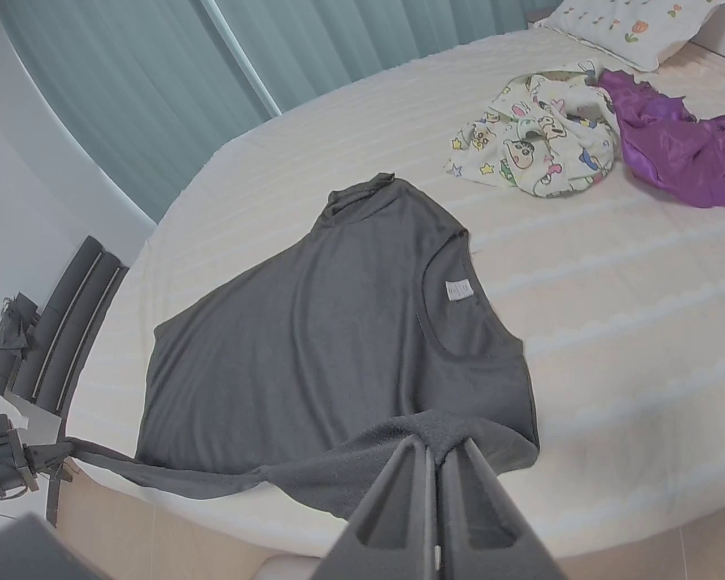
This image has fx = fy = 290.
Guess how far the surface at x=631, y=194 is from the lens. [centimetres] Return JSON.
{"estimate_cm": 26.4}

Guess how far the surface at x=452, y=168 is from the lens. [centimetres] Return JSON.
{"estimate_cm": 41.7}

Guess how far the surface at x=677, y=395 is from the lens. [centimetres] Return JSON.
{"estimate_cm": 14.8}

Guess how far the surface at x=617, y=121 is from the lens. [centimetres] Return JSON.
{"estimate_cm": 25.0}

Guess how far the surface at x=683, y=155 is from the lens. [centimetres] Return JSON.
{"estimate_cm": 20.5}

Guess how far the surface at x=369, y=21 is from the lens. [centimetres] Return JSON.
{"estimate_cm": 112.7}

